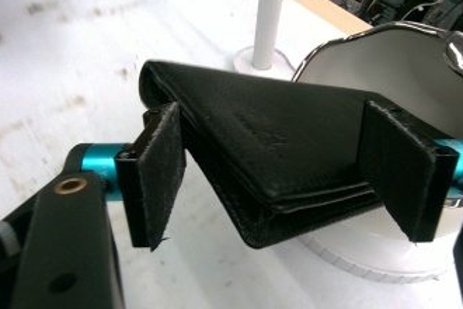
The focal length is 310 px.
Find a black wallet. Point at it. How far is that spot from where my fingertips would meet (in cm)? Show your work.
Where the fingertips would meet: at (272, 158), depth ≈ 11.2 cm
Black wallet: at (270, 165), depth ≈ 10.4 cm
Forward = object depth − fingertip depth = 10.4 − 11.2 = -0.8 cm
Right of the fingertips ≈ -0.1 cm
Down from the fingertips ≈ 0.2 cm
Distance = √(forward² + right² + down²) = √((-0.8)² + (-0.1)² + 0.2²) = 0.8 cm
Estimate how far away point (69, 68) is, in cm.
30.1
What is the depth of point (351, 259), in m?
0.194
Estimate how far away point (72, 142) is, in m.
0.247
